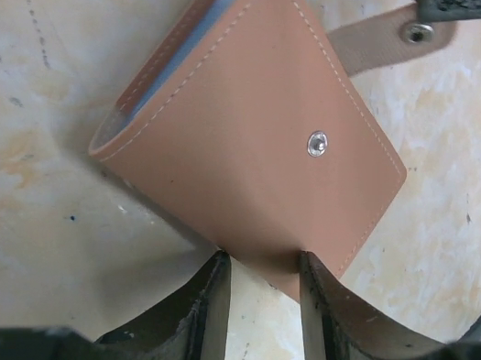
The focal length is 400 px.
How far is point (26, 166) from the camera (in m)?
0.11
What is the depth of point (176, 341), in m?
0.07
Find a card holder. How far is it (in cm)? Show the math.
Pixel: (253, 147)
Opposite edges: (198, 232), (331, 46)
Span in the image = sqrt((331 - 198)^2 + (232 - 46)^2) = 229 px
True span ≈ 7.3 cm
Depth = focal length * true span / span in the image = 400 * 7.3 / 229 = 12.8 cm
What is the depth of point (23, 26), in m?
0.11
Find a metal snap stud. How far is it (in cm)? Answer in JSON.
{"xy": [318, 140], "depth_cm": 13.4}
